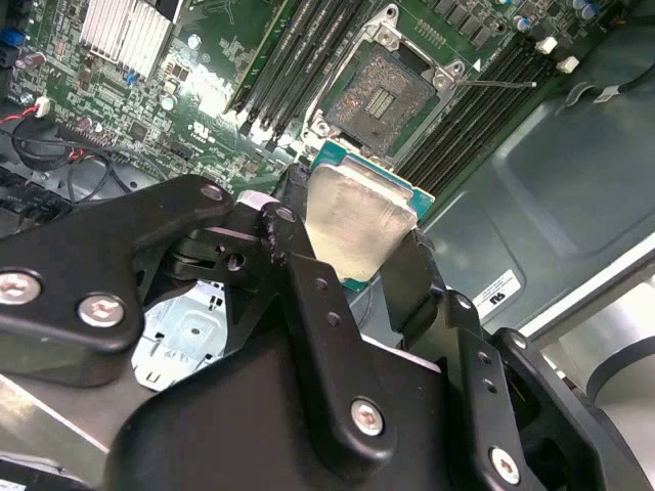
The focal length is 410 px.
1. how far is the spot at (436, 52) from the spot at (304, 129) in real life
Measure in cm. Use a full sentence.
distance from the spot at (304, 129) to the spot at (436, 52) is roughly 10.0 cm
2. Could you estimate how far the spot at (207, 238) is from the camera (cm)? Use a full sentence.
The distance between the lens and the spot at (207, 238) is 10.0 cm.
3. Next, the distance between the spot at (394, 33) and the spot at (587, 295). Measure in cm. Use a full sentence.
The real-world distance between the spot at (394, 33) and the spot at (587, 295) is approximately 18.3 cm.
4. Is the camera closer to the spot at (45, 263) than to the spot at (628, 42)?
Yes.
5. How much farther from the viewer is the spot at (304, 129) than the spot at (587, 295) (cm)? Use a full sentence.
The depth gap between the spot at (587, 295) and the farther spot at (304, 129) is 11.1 cm.
